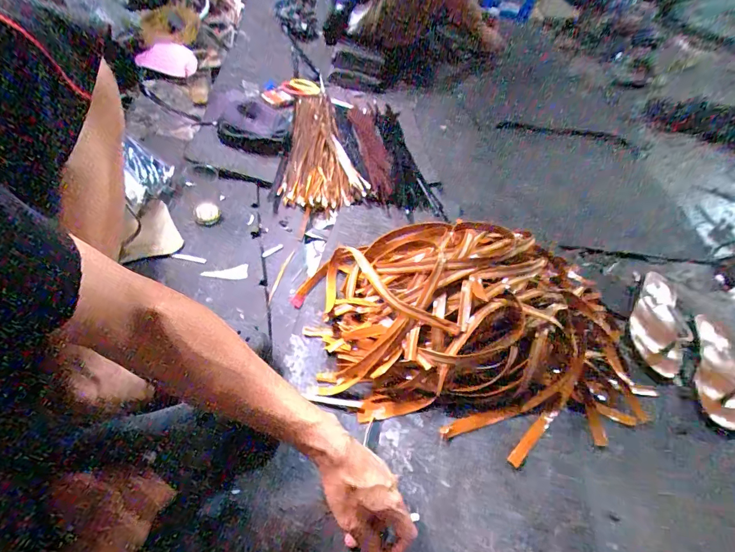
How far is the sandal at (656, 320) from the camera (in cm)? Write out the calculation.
Opposite edges: (661, 275), (661, 377)
Actual span ≈ 18.9 cm
Span in the image = 377 - 275 = 102 px
Focal length ≈ 390 px
Distance = focal length · actual span / span in the image = 390 · 18.9 / 102 = 72.3 cm
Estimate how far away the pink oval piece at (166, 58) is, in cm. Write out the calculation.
Opposite edges: (139, 53), (196, 71)
Actual span ≈ 17.3 cm
Span in the image = √((196 - 139)² + (71 - 53)²) = 60 px
Distance = focal length · actual span / span in the image = 390 · 17.3 / 60 = 112.5 cm
